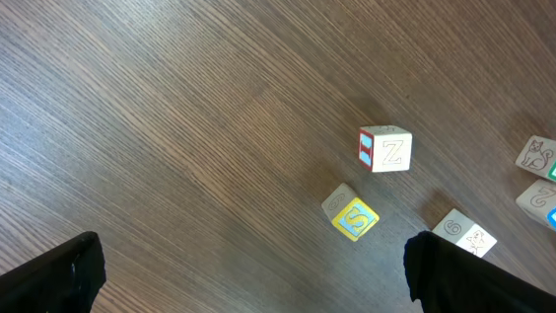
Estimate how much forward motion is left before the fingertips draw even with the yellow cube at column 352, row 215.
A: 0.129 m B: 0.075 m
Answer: A
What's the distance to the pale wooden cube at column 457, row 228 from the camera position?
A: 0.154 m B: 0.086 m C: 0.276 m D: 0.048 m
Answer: C
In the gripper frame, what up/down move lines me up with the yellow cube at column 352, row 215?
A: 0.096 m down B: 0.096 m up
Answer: A
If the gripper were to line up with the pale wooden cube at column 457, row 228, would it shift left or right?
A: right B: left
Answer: A
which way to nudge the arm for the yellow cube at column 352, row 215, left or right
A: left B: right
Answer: B
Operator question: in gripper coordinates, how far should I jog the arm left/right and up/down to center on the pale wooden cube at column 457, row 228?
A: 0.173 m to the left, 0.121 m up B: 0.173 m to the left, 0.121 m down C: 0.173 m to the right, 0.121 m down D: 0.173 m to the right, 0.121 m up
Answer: C
